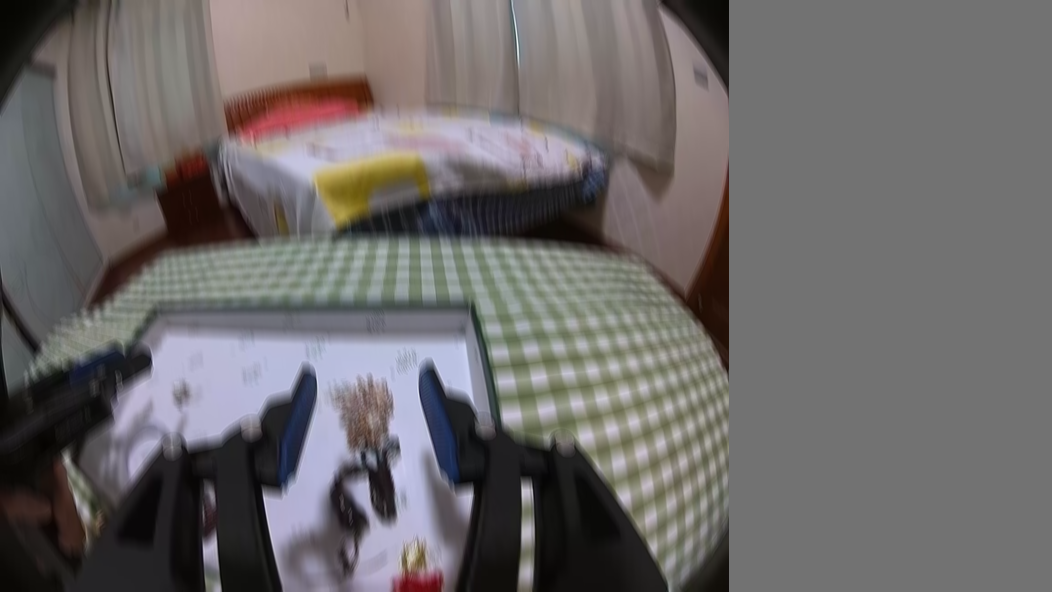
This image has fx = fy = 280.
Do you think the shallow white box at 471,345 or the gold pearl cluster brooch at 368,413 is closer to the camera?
the gold pearl cluster brooch
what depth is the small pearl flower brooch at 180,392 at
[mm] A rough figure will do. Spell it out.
two hundred five millimetres
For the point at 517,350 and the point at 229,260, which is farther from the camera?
the point at 229,260
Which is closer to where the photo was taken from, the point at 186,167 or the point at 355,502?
the point at 355,502
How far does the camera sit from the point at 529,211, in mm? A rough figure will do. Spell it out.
seven hundred thirty-two millimetres
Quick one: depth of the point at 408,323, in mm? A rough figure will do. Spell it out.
two hundred twenty-four millimetres
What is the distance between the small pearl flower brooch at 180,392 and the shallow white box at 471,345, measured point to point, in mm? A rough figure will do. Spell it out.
two hundred fifty-five millimetres
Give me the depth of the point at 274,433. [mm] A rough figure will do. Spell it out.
seventy-five millimetres
